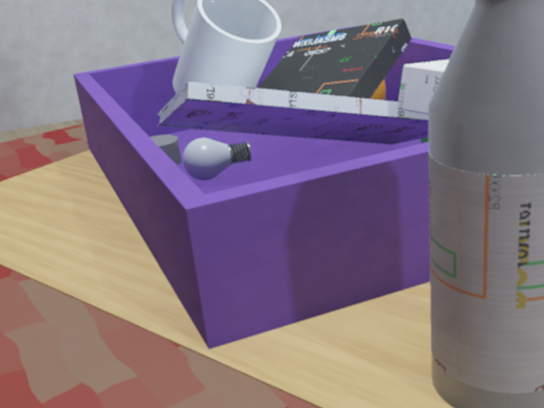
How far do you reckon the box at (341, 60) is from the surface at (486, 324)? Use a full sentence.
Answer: Measured in 3D, the distance from the box at (341, 60) to the surface at (486, 324) is 0.343 meters.
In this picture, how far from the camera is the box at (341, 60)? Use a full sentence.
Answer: Measured from the camera, the box at (341, 60) is 0.561 meters away.
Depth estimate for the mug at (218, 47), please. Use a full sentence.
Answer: The camera is separated from the mug at (218, 47) by 0.528 meters.
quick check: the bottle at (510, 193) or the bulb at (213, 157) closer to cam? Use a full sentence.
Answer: The nearer to the camera, of the bottle at (510, 193) and the bulb at (213, 157), is the bottle.
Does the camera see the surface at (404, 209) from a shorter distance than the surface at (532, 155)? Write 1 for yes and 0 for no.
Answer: 0
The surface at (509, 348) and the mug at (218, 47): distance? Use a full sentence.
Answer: Taking depth into account, the surface at (509, 348) and the mug at (218, 47) are 0.344 meters apart.
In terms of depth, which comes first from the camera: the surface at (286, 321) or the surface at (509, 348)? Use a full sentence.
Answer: Depth-wise, of the surface at (286, 321) and the surface at (509, 348), the nearer is the surface at (509, 348).
